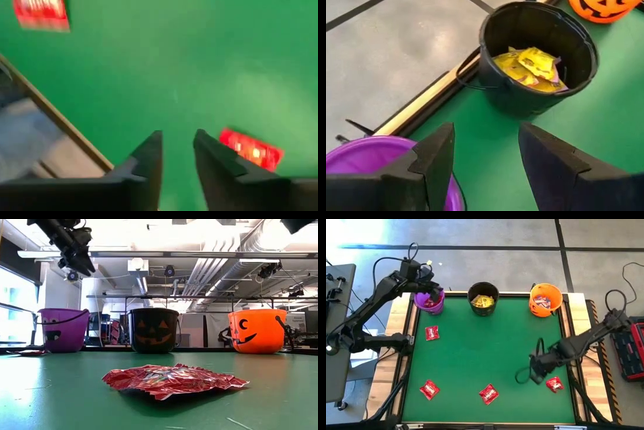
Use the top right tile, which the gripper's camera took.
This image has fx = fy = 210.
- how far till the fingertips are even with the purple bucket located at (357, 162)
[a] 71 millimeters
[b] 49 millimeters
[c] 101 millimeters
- [c] 101 millimeters
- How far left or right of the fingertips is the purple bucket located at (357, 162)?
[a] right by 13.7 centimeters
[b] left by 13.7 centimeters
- [b] left by 13.7 centimeters
